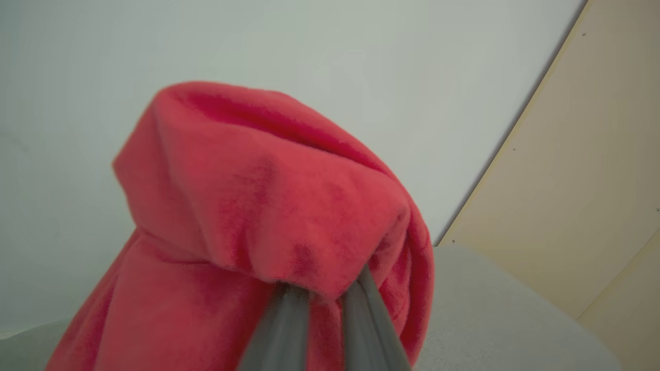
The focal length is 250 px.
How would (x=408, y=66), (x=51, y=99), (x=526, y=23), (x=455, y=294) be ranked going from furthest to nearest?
(x=526, y=23)
(x=408, y=66)
(x=455, y=294)
(x=51, y=99)

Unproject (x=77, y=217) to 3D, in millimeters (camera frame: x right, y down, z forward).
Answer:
(-379, 18, 367)

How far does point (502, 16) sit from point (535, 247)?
0.630 metres

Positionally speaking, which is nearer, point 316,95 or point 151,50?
point 151,50

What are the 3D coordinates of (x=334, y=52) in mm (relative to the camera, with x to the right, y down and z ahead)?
(9, -263, 432)

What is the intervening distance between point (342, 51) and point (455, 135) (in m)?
0.444

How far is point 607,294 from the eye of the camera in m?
0.628

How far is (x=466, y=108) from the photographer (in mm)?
684

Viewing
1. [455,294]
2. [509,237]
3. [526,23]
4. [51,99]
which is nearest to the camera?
[51,99]

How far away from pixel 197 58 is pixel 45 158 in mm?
238

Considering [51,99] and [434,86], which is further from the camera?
[434,86]

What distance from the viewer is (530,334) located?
1.149 feet

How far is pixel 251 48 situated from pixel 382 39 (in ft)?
0.800

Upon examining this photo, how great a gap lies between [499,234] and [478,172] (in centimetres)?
24.2

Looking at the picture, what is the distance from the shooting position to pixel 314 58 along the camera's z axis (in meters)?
0.421

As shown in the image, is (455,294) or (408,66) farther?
(408,66)

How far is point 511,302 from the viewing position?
0.408m

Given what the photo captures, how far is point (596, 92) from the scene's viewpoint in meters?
0.602

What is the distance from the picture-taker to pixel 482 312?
36.7cm

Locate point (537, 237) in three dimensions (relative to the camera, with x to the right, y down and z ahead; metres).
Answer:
(0.617, 0.096, 0.734)

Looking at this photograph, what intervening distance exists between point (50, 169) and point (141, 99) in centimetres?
15.3

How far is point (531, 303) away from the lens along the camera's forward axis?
42.4 cm

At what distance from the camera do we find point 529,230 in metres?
0.747
